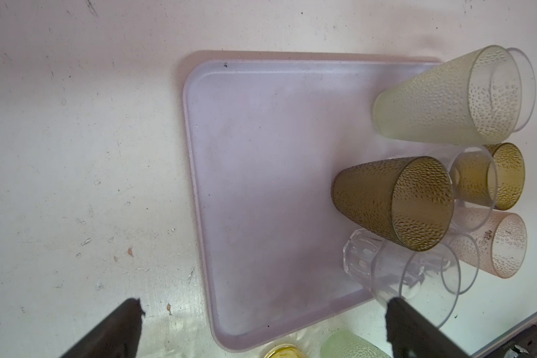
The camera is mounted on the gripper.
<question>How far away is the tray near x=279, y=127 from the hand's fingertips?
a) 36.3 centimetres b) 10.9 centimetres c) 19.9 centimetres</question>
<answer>c) 19.9 centimetres</answer>
